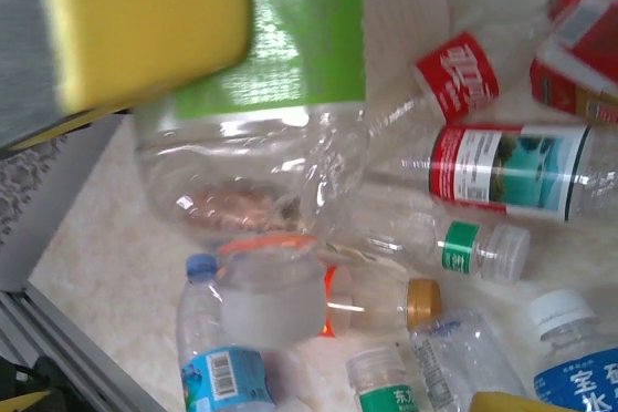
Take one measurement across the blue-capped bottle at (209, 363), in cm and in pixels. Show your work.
Real size ~ 6.7 cm
Edges: (181, 367), (261, 356)
Size in pixels = sqrt((261 - 181)**2 + (367 - 356)**2) = 81 px
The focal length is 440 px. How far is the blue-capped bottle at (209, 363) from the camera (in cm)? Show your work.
Depth = focal length * real size / size in pixels = 440 * 6.7 / 81 = 36.4 cm
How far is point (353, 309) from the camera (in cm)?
33.8
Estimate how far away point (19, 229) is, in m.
0.72
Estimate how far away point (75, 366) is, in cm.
55.2
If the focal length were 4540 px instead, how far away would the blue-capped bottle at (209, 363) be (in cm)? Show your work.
Depth = focal length * real size / size in pixels = 4540 * 6.7 / 81 = 375.5 cm
